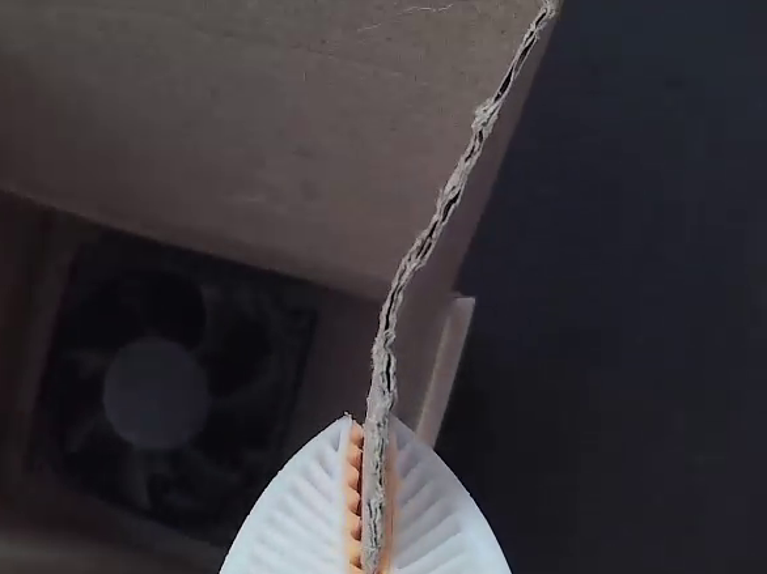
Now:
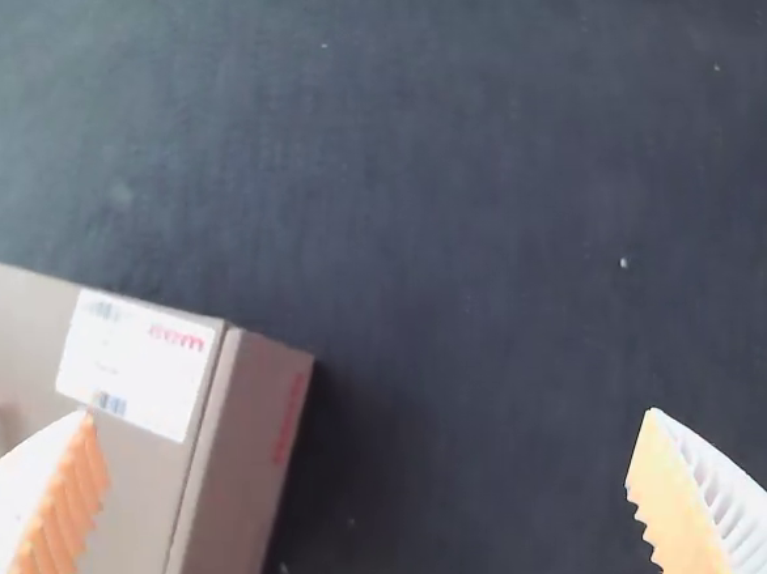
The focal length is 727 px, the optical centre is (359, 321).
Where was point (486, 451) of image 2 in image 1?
[633, 506]
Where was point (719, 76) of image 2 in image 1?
out of view
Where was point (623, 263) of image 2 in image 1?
out of view
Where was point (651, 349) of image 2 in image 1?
out of view
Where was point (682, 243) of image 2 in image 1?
out of view
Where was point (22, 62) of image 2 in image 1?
out of view
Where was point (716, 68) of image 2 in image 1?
out of view
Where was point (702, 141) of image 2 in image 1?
out of view
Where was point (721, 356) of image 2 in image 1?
out of view
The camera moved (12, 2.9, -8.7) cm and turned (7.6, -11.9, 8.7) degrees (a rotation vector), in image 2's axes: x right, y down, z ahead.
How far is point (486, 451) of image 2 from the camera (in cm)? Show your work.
Same point in image 1: (633, 506)
Lens distortion: too large to triangulate
Estimated depth ≈ 31.4 cm
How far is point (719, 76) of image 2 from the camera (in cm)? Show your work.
Same point in image 1: out of view, so can't triangulate
Estimated depth ≈ 31.5 cm
